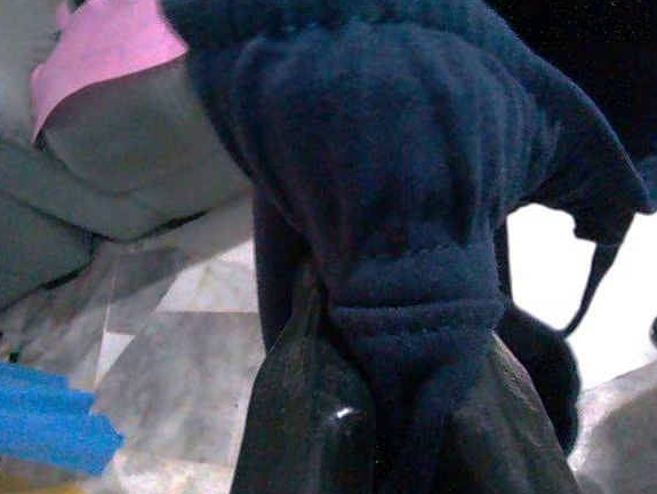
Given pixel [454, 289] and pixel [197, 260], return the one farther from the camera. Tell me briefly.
That would be pixel [197, 260].
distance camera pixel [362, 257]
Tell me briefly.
Around 62 millimetres.
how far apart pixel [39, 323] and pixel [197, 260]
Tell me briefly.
~476 millimetres
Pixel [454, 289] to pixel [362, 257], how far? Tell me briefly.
approx 13 millimetres
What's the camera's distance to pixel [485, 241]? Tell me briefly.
64 millimetres.
